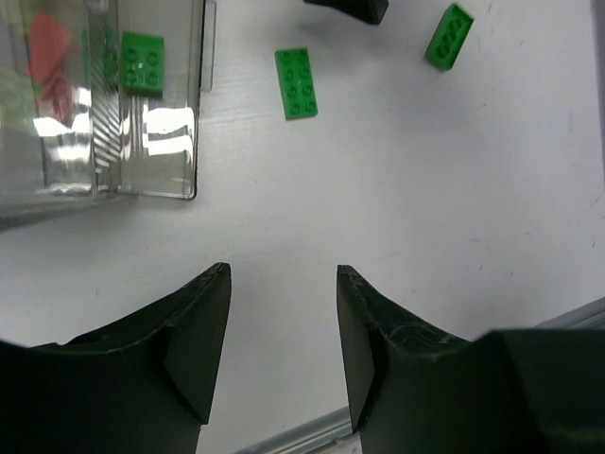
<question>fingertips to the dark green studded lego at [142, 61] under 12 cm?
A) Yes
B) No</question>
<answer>B</answer>
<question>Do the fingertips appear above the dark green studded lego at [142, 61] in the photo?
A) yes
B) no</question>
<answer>B</answer>
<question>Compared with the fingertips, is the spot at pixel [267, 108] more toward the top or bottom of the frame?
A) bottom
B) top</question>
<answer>B</answer>
